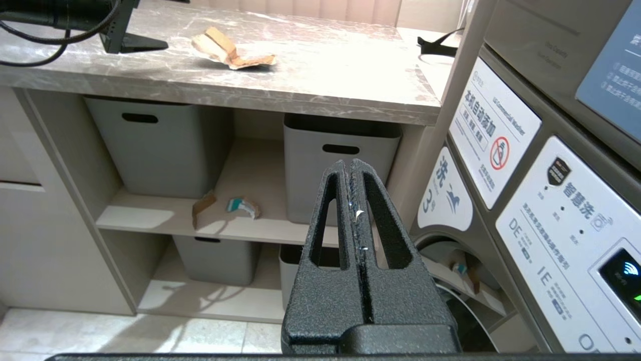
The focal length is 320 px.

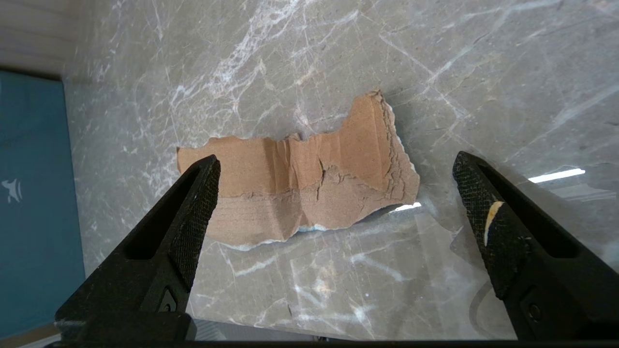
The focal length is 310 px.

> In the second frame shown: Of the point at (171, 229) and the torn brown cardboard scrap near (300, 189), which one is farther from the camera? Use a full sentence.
Of the pair the torn brown cardboard scrap near (300, 189) and the point at (171, 229), the one farther out is the torn brown cardboard scrap near (300, 189).
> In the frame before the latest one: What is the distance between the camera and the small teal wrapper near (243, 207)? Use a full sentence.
The range from the camera to the small teal wrapper near (243, 207) is 85.8 centimetres.
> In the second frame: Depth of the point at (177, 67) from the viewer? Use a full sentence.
The point at (177, 67) has a depth from the camera of 29.6 centimetres.
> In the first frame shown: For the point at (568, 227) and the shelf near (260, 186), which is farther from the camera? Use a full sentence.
From the camera's viewpoint, the farther of the point at (568, 227) and the shelf near (260, 186) is the shelf near (260, 186).
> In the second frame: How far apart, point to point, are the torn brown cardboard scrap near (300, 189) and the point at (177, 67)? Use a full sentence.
From the torn brown cardboard scrap near (300, 189) to the point at (177, 67) it is 19.8 centimetres.
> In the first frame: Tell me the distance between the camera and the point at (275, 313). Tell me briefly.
The depth of the point at (275, 313) is 106.4 centimetres.
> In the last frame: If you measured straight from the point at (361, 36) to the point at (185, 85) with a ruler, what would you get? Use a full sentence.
As the crow flies, the point at (361, 36) to the point at (185, 85) is 19.3 centimetres.
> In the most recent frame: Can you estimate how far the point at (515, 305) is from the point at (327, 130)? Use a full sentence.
The Euclidean distance from the point at (327, 130) to the point at (515, 305) measures 11.3 centimetres.
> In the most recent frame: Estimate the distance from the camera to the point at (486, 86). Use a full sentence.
Relative to the camera, the point at (486, 86) sits at a depth of 11.3 centimetres.
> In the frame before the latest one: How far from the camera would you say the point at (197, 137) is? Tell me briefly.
The point at (197, 137) sits 75.3 centimetres from the camera.
